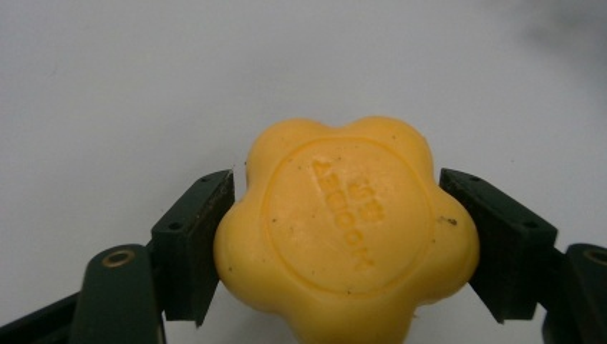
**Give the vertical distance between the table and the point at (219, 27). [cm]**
0.0 cm

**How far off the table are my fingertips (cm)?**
3.2 cm

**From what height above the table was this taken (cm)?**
13.8 cm

